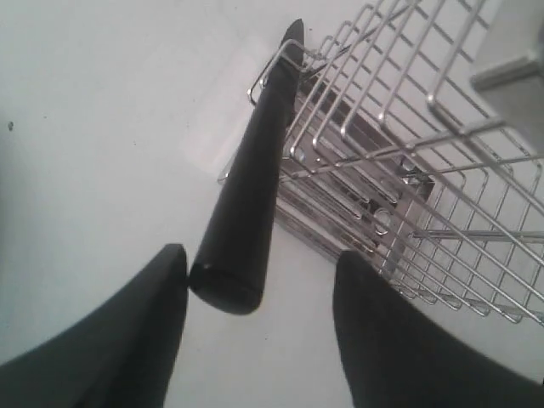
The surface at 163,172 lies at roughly 0.243 metres from the camera.
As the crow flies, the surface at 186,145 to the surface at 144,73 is 0.047 metres.
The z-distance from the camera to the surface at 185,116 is 0.251 metres.
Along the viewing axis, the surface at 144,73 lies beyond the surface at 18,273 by 0.033 metres.
